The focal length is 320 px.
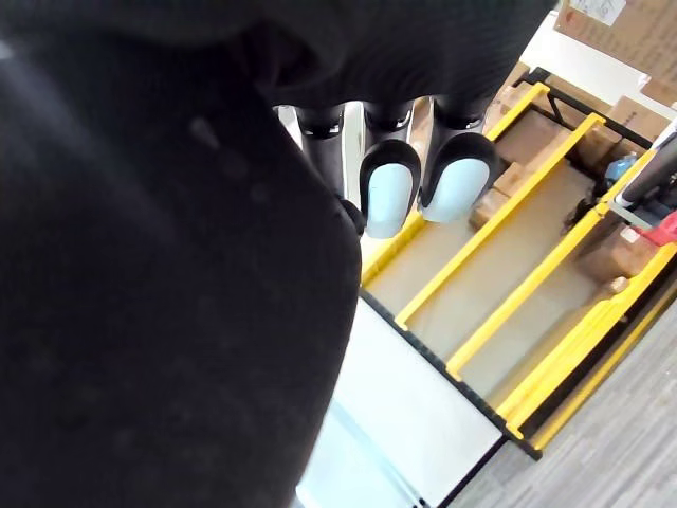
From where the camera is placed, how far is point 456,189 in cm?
10.7

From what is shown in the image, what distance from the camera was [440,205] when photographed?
0.116 m

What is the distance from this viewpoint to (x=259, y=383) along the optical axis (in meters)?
0.047

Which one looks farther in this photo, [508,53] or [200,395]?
[508,53]

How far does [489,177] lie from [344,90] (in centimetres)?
6.0

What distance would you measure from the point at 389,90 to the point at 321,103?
0.015 meters

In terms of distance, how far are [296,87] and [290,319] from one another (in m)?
0.044

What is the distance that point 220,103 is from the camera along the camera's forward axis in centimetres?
4.7

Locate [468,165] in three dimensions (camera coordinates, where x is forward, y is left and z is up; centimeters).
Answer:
(9.7, -4.2, 3.0)

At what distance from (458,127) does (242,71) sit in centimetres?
7.0

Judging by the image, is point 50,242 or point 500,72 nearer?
point 50,242

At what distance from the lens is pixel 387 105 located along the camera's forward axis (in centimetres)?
8.4

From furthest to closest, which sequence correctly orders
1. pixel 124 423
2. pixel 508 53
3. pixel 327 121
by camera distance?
pixel 327 121 > pixel 508 53 > pixel 124 423

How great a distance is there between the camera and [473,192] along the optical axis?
108mm

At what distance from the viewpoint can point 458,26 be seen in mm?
54

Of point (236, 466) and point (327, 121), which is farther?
point (327, 121)

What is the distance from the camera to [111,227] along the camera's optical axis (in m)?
0.039

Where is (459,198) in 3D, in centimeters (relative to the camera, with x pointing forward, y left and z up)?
(11.1, -4.5, 2.4)

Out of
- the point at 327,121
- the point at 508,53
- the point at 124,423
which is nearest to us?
the point at 124,423

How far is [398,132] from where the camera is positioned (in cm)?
10.6

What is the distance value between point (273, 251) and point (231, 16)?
0.102 feet

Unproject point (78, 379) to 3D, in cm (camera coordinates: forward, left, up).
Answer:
(3.5, 2.8, -1.2)

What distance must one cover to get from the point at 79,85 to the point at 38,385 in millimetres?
34
